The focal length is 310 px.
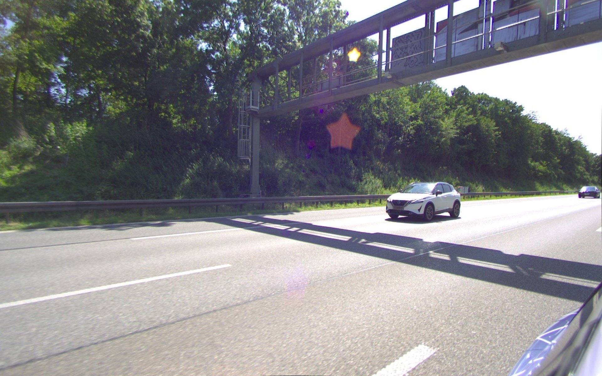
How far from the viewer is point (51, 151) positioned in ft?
51.8

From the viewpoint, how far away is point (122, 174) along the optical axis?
16169 millimetres

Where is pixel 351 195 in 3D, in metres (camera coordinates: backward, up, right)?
(-25.14, -0.82, 4.42)

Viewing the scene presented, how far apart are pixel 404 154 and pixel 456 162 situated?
511 inches

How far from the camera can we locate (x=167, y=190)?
1644 centimetres

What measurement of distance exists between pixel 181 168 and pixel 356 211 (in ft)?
34.2

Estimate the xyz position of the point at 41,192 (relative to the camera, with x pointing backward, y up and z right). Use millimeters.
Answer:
(-13625, -324, -11187)

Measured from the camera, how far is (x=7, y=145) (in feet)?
49.8

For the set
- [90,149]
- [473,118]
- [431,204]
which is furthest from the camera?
[473,118]

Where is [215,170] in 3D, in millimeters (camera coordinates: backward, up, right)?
(-19352, 838, -5081)

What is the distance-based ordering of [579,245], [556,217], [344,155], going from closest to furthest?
[579,245], [556,217], [344,155]

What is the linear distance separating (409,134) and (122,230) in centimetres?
3763

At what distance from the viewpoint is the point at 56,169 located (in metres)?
15.2

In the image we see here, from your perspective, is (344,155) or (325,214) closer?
(325,214)

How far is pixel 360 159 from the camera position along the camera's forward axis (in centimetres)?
3327

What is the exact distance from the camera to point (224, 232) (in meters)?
9.36

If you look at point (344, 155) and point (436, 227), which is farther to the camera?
point (344, 155)

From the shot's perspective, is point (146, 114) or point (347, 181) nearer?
point (146, 114)

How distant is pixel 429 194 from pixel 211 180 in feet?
40.7

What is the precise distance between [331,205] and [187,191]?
8.61 m

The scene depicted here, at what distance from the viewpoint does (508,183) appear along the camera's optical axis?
176 feet

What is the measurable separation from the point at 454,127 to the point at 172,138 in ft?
145

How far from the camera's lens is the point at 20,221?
1025 cm
